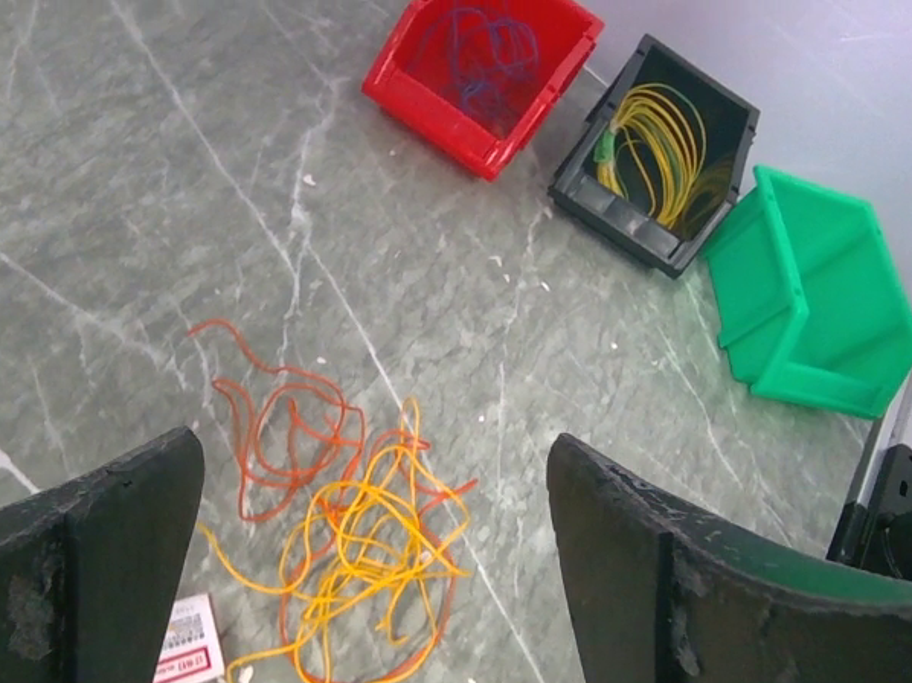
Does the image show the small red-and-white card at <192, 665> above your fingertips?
no

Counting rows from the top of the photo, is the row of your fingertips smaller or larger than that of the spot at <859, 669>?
smaller

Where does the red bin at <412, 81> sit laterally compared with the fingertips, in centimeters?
right by 1.2 centimeters

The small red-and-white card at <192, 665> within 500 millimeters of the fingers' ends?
yes

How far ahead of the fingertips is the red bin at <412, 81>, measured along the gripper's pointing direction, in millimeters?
approximately 382 millimeters

